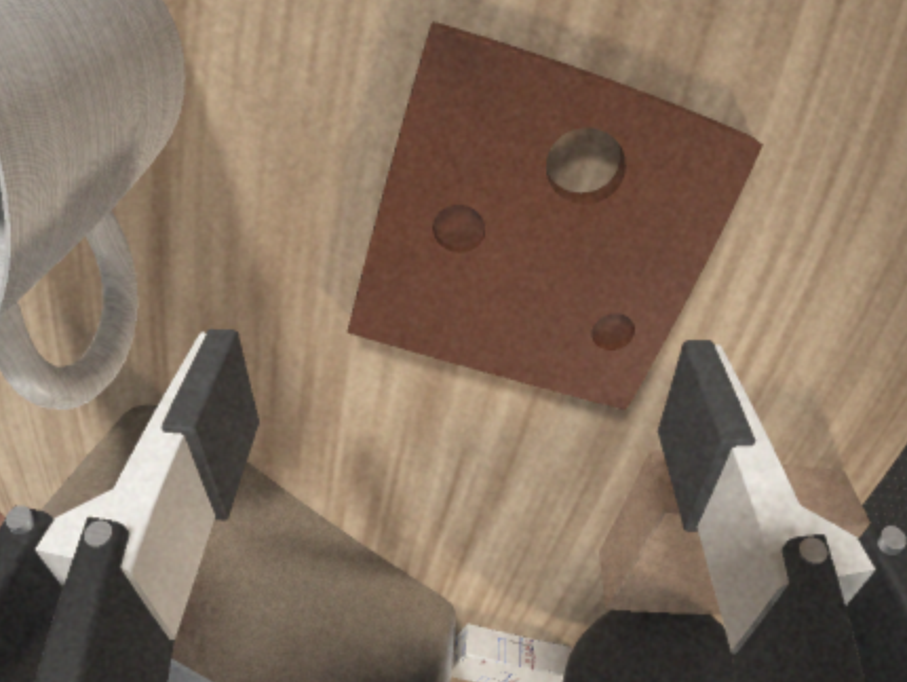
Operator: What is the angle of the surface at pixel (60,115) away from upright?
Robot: 1 deg
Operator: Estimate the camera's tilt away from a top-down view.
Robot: 34 deg
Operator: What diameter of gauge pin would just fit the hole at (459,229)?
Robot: 1.3 cm
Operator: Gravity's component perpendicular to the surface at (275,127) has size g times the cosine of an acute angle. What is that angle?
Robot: 0 deg
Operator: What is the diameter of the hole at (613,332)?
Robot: 1.2 cm
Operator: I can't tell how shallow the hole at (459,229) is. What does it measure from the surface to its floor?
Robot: 0.3 cm
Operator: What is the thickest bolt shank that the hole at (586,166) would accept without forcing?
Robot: 1.9 cm
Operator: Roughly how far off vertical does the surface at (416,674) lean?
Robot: 0 deg
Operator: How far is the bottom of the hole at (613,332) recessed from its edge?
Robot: 0.3 cm
